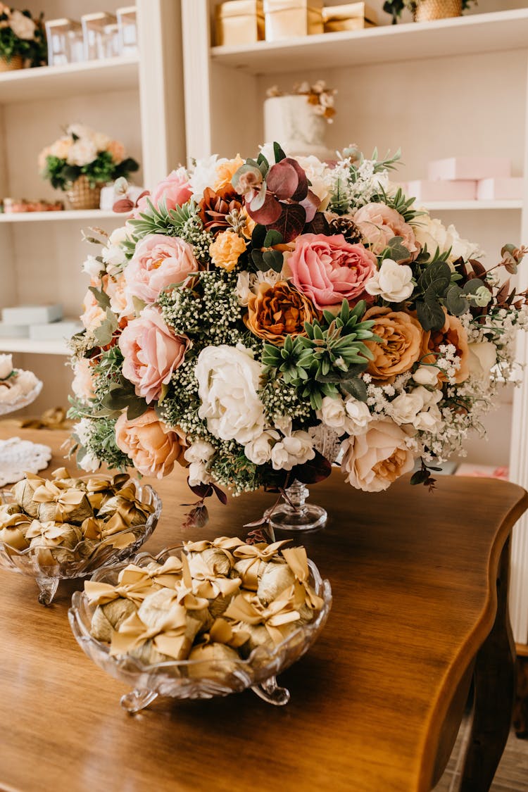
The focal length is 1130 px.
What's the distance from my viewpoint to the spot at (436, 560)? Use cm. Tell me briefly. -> Somewhere near 138 centimeters.
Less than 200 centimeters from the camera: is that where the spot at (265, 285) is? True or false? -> true
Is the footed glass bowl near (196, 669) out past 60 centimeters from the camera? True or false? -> true
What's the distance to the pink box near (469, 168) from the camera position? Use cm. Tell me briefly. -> It's roughly 229 centimeters from the lens.
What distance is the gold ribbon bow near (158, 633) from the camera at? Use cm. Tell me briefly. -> It's about 106 centimeters away.
